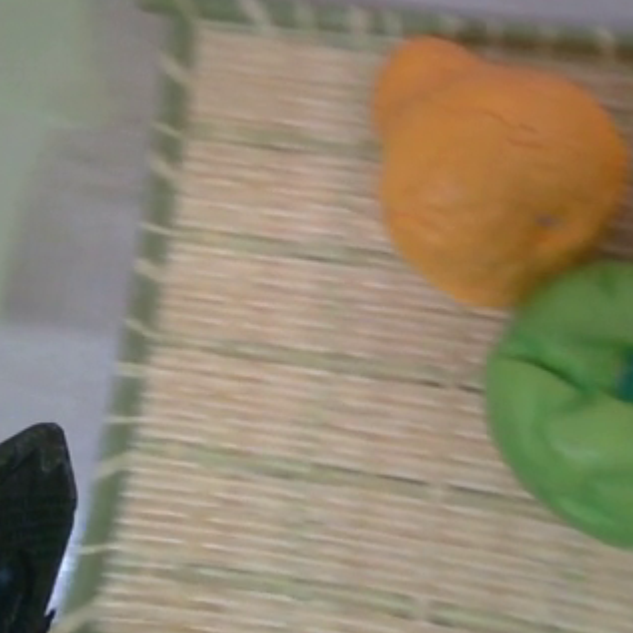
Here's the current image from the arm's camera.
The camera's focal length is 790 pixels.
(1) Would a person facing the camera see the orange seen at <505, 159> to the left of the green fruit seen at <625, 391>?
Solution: No.
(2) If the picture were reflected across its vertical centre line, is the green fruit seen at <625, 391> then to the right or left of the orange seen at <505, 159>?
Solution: Left.
